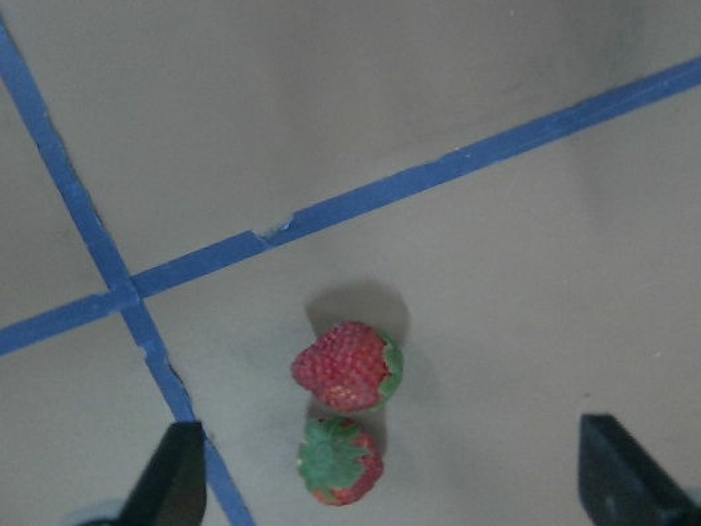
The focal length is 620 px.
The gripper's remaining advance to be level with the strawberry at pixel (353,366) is 49mm.
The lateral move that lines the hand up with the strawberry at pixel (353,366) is 9mm to the left.
